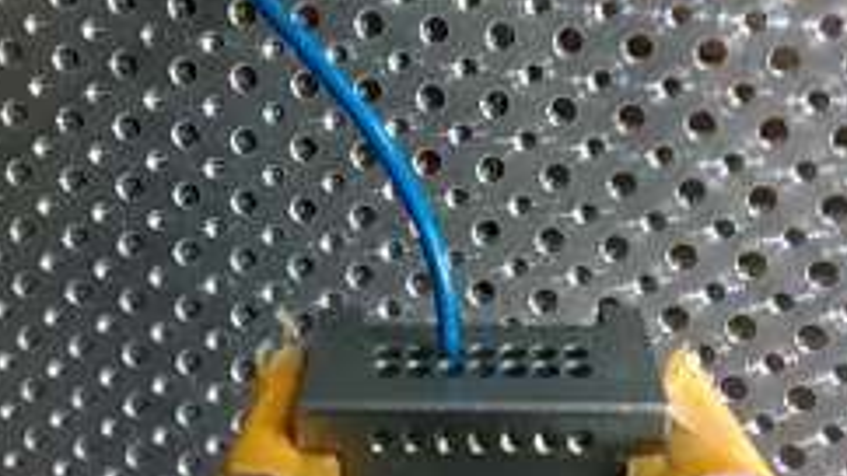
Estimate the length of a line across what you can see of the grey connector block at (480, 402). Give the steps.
Physical size ≈ 4.3 cm
Endpoints: (299, 402), (663, 402)
Apparent size = 663 − 299 = 364 px
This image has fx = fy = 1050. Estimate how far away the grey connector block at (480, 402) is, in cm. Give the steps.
Depth = focal length × physical size ÷ apparent size = 1050 × 4.3 ÷ 364 = 12.4 cm
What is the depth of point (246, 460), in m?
0.125
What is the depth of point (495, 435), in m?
0.126
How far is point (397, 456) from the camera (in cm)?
12.8
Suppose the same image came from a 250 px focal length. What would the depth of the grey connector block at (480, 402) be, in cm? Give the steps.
Depth = focal length × physical size ÷ apparent size = 250 × 4.3 ÷ 364 = 3.0 cm
